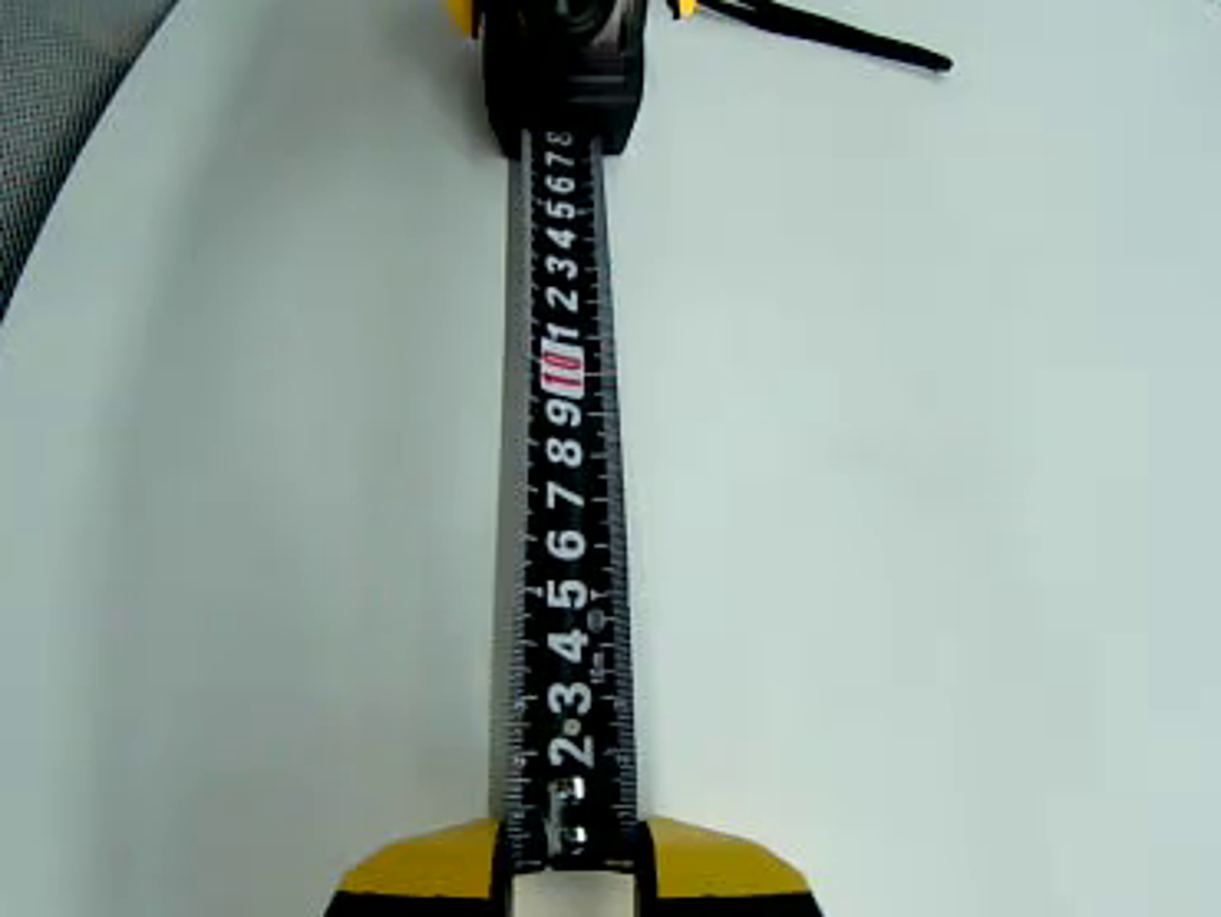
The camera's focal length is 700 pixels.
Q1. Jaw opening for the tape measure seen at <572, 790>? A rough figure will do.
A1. 2cm, roughly.

